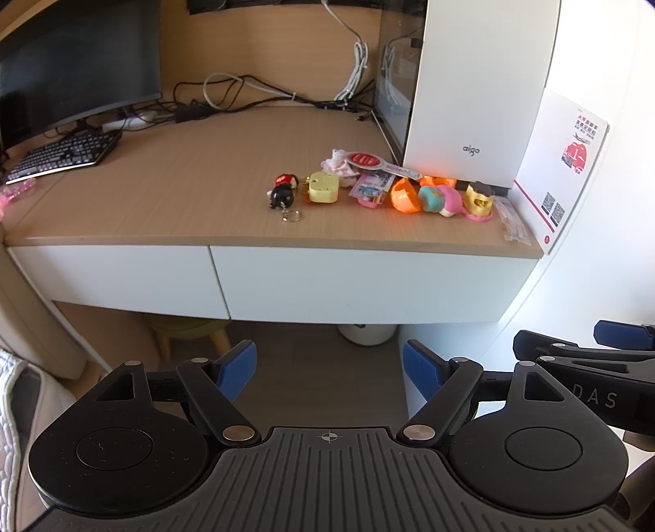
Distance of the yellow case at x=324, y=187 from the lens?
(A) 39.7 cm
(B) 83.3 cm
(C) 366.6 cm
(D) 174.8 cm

(A) 39.7 cm

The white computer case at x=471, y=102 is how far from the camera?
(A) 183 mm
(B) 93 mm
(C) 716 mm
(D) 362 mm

(D) 362 mm

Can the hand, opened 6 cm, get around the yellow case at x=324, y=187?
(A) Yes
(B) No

(A) Yes

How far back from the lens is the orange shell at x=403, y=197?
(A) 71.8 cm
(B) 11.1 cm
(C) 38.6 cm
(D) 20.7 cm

(C) 38.6 cm

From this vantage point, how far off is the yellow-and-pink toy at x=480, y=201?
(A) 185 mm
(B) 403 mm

(B) 403 mm

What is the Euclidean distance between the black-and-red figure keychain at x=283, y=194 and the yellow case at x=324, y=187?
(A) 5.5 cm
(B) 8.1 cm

(A) 5.5 cm

